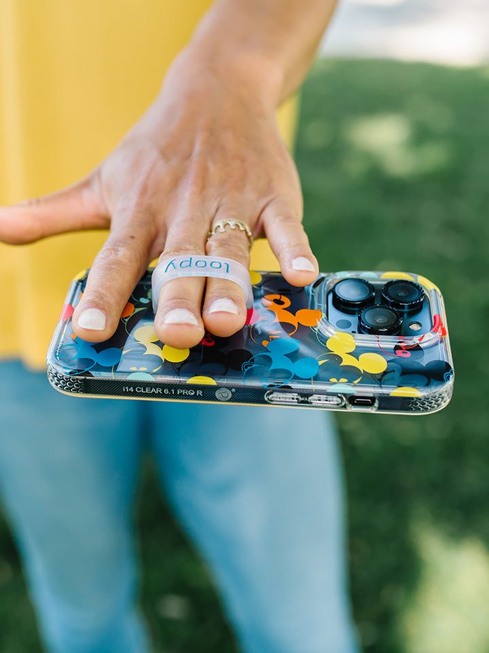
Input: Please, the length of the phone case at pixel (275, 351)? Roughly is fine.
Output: 15 centimeters.
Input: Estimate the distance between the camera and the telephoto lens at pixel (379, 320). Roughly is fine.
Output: 37 centimeters.
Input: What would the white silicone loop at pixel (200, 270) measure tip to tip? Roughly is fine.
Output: 4 centimeters.
